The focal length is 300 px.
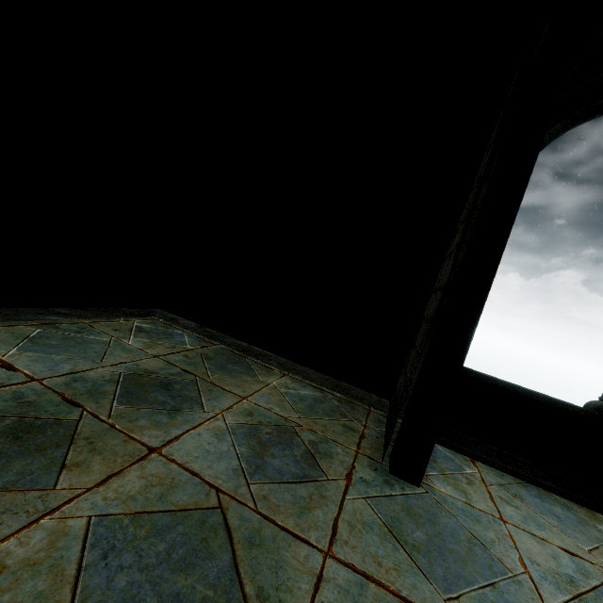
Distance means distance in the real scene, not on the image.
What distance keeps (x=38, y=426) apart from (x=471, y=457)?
3967mm

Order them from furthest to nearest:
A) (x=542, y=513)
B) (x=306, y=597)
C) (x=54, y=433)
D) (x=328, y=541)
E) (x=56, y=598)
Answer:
(x=542, y=513) > (x=54, y=433) > (x=328, y=541) > (x=306, y=597) > (x=56, y=598)

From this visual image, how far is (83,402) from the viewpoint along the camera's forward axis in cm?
224

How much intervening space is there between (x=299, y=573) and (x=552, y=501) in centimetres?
297

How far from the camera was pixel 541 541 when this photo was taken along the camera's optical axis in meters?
2.28

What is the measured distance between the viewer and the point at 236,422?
262 centimetres

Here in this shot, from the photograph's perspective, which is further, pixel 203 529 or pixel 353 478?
pixel 353 478

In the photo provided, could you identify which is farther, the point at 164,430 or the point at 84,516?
the point at 164,430

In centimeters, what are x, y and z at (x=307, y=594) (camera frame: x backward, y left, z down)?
(-137, -3, 133)

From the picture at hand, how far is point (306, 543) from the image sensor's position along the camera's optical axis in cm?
163

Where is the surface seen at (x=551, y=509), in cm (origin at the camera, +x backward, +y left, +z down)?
(-281, -233, 194)

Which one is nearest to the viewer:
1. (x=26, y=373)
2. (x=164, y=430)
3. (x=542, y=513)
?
(x=164, y=430)

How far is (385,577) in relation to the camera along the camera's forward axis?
5.18 ft

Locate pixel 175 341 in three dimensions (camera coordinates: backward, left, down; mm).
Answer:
(-4203, 1753, 558)

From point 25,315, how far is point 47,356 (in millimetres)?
1057

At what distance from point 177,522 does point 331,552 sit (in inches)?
32.5

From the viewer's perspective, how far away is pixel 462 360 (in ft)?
7.89

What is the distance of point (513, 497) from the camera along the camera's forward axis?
2.79m

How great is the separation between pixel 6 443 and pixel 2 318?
209 centimetres

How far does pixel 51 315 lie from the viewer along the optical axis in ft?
11.8

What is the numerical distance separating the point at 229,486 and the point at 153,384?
1.39m

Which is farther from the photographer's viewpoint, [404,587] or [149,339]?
[149,339]

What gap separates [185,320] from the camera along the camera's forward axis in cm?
524
